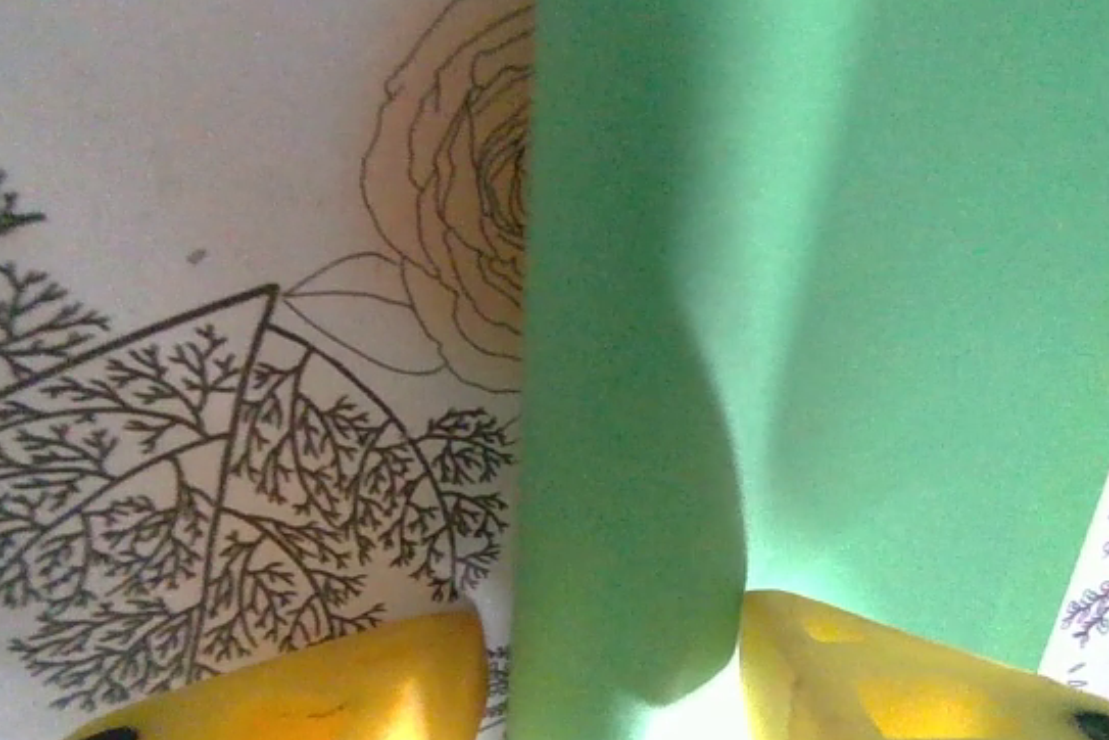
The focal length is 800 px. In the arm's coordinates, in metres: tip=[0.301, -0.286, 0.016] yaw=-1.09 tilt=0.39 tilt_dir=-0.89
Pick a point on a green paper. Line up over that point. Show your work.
Green paper: at (881, 111)
Where the gripper would land: (597, 626)
Gap right in the picture: about 0.031 m
Gap up in the picture: about 0.058 m
Picture right, in the arm's axes = (cos(yaw), sin(yaw)) = (cos(-1.09), sin(-1.09)) = (0.462, -0.887)
Picture up, in the arm's axes = (-sin(yaw), cos(yaw)) = (0.887, 0.462)
Move = gap right * picture right + gap up * picture up = 0.031 * (0.462, -0.887) + 0.058 * (0.887, 0.462) = (0.066, -0.001) m
Goal = tip + move = (0.301, -0.286) + (0.066, -0.001) = (0.367, -0.287) m
Length of the move = sqrt(0.066^2 + (-0.001)^2) = 0.066 m
Lined up to begin with (within 0.02 m)? 0.066 >= 0.02, so no
